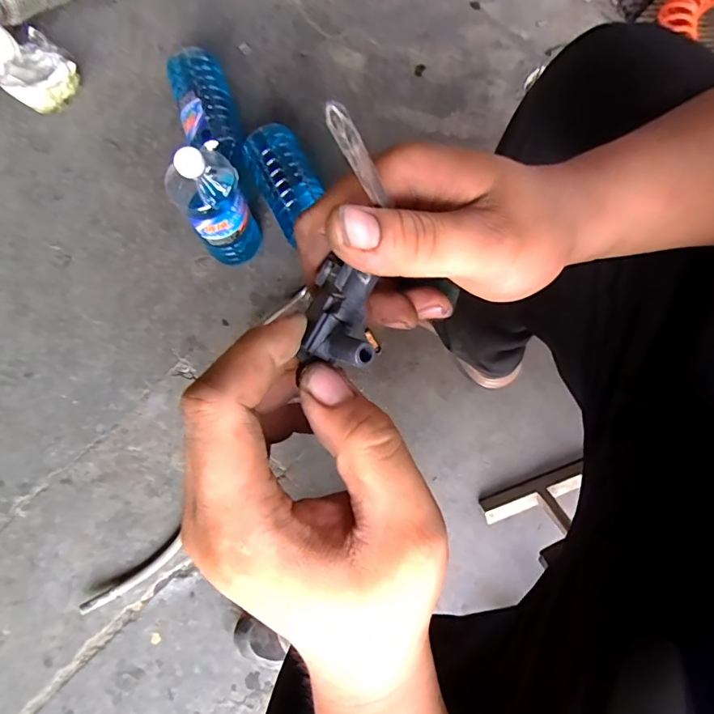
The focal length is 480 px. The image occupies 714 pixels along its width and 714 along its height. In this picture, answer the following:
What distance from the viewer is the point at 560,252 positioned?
206 mm

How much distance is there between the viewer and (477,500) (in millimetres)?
772

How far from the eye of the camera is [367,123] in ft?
3.030

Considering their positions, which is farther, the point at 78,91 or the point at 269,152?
the point at 78,91

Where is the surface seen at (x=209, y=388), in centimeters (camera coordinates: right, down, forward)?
(-4.6, 1.0, 14.8)

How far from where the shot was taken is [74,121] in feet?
3.143

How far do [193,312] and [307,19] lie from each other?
2.137 feet

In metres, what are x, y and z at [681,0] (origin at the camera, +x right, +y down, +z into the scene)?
(0.580, -0.637, 0.856)

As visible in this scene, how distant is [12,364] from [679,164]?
97.9 cm

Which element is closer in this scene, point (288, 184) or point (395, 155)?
point (395, 155)

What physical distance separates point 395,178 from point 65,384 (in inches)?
32.60

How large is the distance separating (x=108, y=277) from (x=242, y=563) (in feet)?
2.827

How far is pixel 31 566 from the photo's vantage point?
2.489 ft

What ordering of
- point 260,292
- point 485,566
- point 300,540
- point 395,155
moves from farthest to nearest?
point 260,292 > point 485,566 > point 395,155 > point 300,540

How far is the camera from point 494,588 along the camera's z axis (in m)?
0.751

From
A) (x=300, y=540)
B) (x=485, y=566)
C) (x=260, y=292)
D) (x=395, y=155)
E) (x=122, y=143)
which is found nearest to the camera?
(x=300, y=540)

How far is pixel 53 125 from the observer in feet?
3.152

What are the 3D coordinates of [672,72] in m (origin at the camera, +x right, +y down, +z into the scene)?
(0.215, -0.194, 0.327)

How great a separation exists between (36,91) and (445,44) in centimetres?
78.8

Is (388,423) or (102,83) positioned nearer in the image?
(388,423)

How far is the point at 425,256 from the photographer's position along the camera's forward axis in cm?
18.0

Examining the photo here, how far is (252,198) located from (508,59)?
563mm

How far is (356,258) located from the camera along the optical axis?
0.172 m
